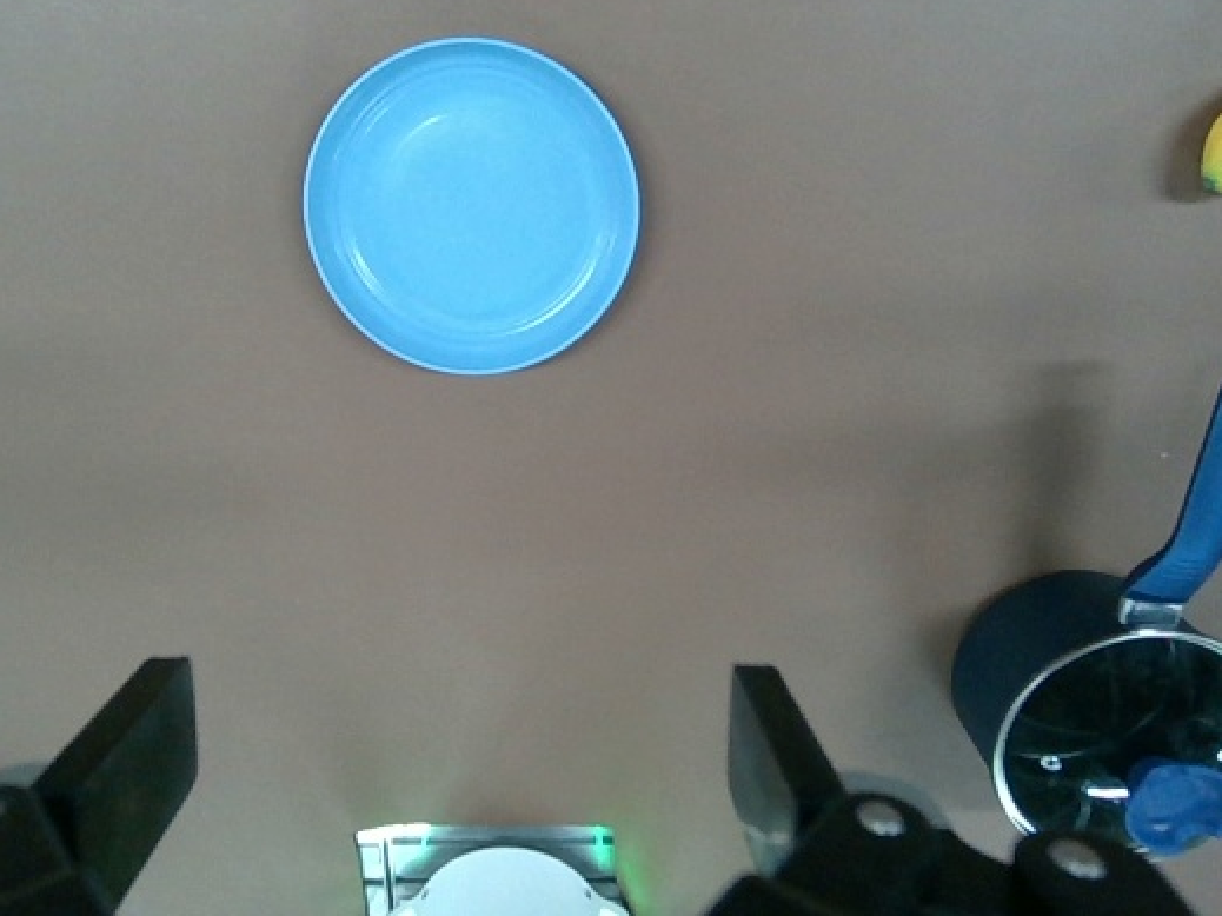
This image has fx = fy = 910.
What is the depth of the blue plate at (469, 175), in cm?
54.1
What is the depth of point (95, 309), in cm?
58.7
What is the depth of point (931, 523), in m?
0.608
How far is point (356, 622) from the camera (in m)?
0.642
